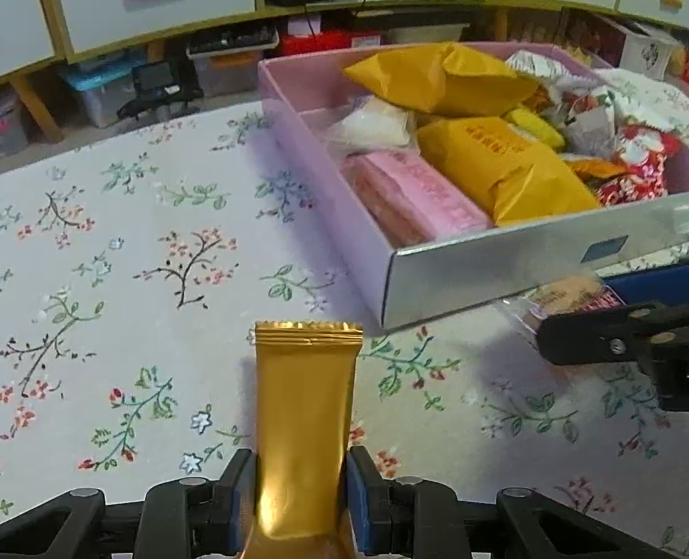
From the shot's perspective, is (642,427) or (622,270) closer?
(642,427)

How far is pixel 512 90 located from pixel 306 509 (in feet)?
0.798

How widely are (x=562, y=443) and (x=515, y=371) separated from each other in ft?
0.125

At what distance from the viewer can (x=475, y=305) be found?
8.99 inches

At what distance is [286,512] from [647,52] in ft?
5.473

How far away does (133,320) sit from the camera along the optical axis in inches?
8.59

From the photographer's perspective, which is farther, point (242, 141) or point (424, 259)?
point (242, 141)

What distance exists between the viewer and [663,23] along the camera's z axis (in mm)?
1198

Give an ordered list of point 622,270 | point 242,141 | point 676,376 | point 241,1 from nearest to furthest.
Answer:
point 676,376 → point 622,270 → point 242,141 → point 241,1

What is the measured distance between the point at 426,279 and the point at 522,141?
0.325 ft

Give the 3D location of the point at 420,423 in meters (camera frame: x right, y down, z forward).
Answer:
(0.030, 0.056, 0.189)

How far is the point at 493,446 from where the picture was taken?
182mm

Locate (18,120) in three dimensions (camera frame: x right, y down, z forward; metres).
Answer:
(-0.662, -0.355, 0.840)

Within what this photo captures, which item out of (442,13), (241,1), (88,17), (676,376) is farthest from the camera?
(442,13)

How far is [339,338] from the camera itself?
16.8cm

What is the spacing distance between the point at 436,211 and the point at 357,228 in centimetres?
4.0

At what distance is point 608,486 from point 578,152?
0.214 meters

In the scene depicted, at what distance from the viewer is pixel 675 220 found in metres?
0.244

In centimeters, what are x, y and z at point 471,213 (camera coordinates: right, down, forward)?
(5.9, -3.1, 22.6)

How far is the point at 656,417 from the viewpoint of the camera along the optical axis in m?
0.188

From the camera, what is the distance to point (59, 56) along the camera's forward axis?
0.762 metres

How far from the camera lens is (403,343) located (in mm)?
214

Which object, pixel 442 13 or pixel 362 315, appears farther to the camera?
pixel 442 13
